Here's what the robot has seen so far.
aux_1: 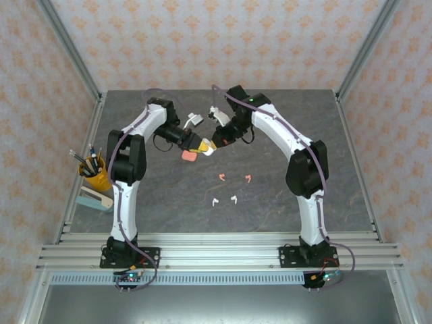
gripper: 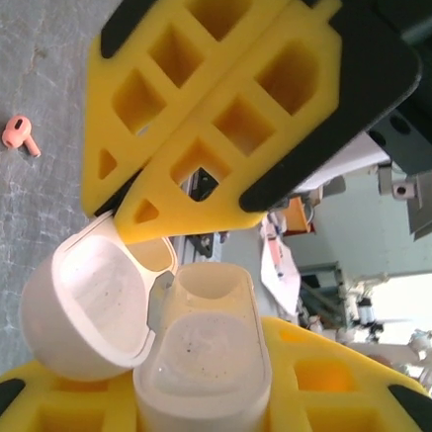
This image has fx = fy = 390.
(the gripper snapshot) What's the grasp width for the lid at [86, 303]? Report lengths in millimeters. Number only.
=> 20
